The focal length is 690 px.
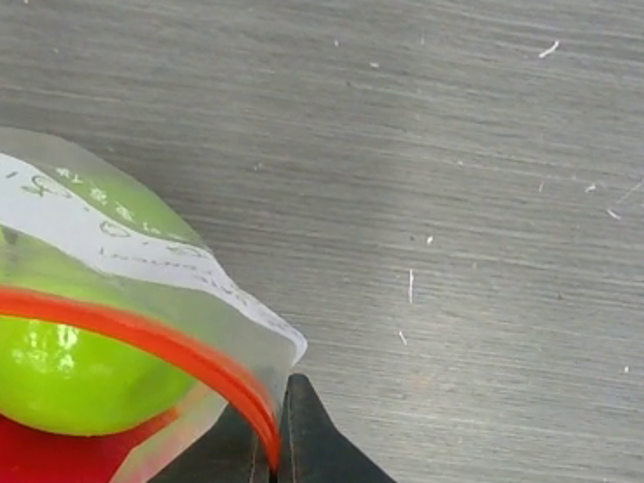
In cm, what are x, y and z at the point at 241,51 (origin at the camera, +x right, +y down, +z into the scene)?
(-4.0, -9.2, 34.2)

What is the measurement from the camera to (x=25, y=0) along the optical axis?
33.2cm

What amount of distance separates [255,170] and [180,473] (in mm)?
264

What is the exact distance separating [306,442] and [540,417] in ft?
0.944

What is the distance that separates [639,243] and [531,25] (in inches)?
4.83

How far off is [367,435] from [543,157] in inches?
6.53

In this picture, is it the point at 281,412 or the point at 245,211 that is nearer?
the point at 281,412

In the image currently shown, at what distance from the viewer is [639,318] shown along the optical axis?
0.359 metres

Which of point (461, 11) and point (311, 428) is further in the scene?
point (461, 11)

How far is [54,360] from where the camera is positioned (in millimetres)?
130

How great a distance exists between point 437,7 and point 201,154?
0.136 m

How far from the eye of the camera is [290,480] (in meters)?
0.085

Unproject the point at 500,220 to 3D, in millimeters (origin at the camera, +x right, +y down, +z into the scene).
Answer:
(89, -10, 352)

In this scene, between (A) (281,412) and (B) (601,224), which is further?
(B) (601,224)

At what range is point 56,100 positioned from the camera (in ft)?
1.094

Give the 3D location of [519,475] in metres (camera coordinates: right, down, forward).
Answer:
(0.103, 0.122, 0.353)

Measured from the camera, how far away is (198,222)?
0.339 meters

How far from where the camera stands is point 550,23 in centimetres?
35.5

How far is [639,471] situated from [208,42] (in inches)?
12.28

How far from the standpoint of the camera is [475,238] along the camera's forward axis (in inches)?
13.83

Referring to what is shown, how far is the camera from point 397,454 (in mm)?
347
